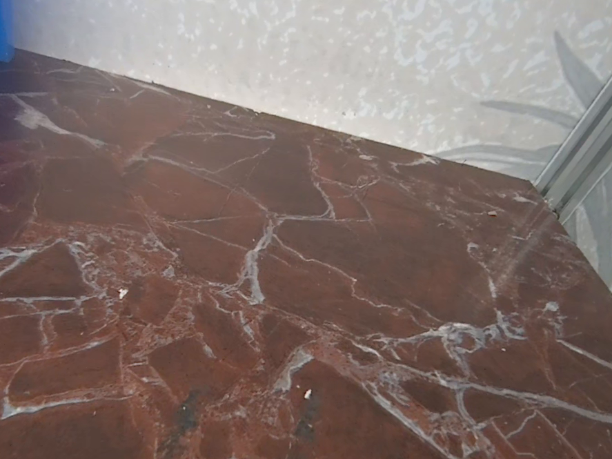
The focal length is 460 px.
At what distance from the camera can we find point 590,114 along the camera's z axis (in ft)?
1.61

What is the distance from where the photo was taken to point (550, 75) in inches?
18.90

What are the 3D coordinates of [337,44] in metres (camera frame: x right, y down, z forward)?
(0.024, -0.154, 0.447)

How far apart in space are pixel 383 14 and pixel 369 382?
32.1 cm

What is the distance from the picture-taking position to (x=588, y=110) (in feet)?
1.62

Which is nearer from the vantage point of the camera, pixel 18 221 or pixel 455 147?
pixel 18 221

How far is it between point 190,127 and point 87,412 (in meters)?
0.24

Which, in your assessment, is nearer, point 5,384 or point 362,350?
point 5,384

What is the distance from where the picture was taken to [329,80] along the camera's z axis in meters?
0.46

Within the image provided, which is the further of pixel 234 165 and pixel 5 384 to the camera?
pixel 234 165

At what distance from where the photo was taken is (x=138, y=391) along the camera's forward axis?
7.31 inches

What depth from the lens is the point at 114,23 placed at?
414 mm

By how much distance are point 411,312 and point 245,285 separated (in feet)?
0.33

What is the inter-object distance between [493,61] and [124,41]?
0.34 meters

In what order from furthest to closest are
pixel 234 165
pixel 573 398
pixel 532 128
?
pixel 532 128, pixel 234 165, pixel 573 398

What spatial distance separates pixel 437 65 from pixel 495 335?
0.859 ft

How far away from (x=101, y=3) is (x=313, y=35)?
18.8cm

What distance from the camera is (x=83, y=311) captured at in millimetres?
206

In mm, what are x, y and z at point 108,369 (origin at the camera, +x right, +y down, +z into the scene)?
(-86, 57, 188)

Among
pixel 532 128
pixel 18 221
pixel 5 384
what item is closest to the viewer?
pixel 5 384

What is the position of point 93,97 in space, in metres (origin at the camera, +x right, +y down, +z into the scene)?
(-0.168, -0.096, 0.356)

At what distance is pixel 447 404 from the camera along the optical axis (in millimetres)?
240

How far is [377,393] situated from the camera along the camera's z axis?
23.0cm
